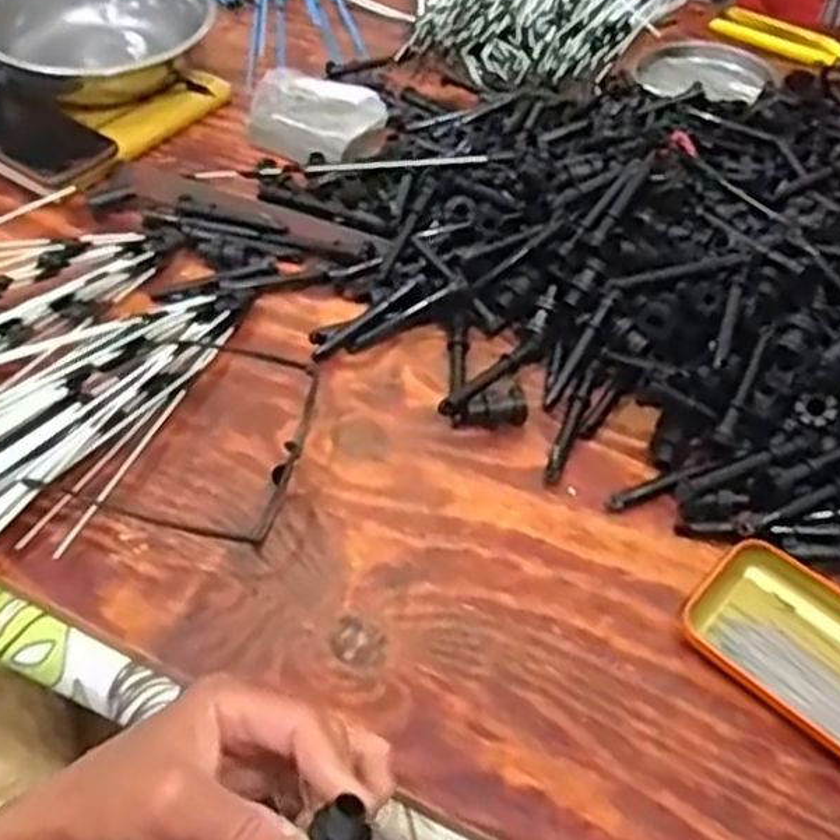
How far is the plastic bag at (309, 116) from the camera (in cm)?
84.0
